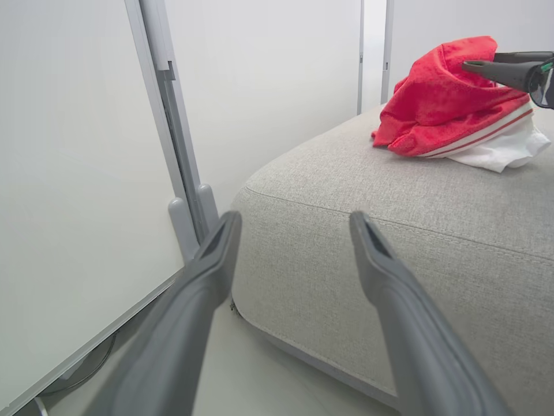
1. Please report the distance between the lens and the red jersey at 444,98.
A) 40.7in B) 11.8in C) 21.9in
B)
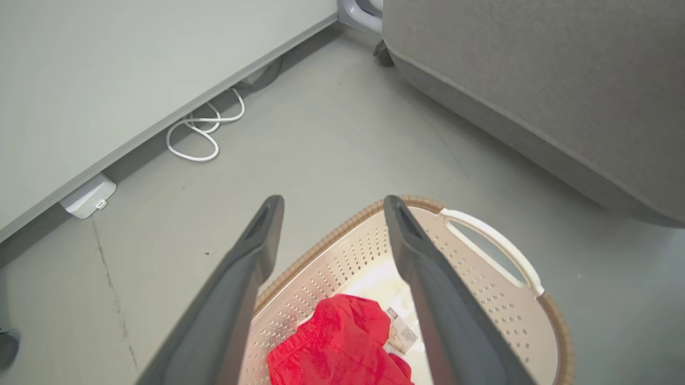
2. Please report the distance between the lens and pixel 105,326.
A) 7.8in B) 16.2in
B)
